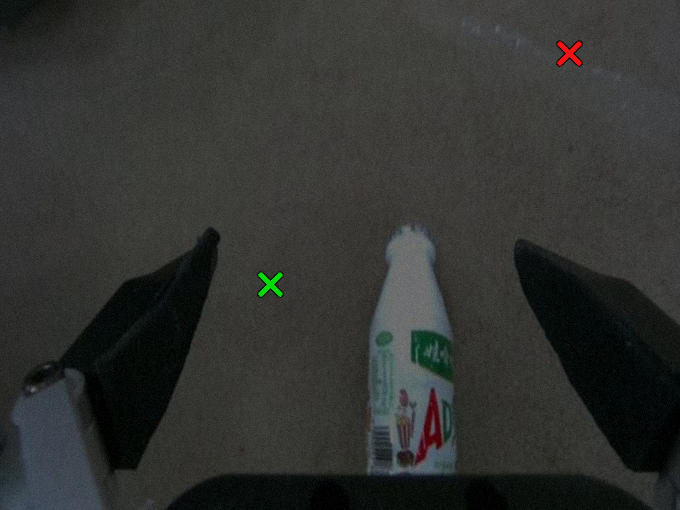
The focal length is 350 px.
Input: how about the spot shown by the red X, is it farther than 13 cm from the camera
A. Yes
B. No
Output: A
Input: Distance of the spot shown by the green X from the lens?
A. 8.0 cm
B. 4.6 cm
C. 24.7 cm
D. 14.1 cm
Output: C
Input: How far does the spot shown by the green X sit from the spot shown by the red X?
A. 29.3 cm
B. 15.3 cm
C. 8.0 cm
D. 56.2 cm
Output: A
